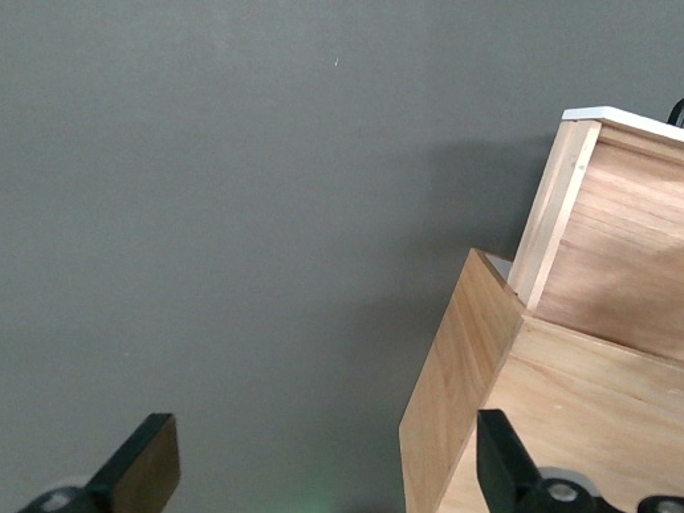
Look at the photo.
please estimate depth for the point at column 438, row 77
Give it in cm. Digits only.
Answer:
54.0
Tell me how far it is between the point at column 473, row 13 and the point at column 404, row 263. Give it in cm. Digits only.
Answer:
27.8
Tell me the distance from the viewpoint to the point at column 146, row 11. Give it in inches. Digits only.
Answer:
21.1
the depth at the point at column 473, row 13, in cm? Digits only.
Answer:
52.0
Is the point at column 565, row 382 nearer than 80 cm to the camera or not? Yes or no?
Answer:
Yes.
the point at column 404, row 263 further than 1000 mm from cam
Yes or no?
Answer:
No.
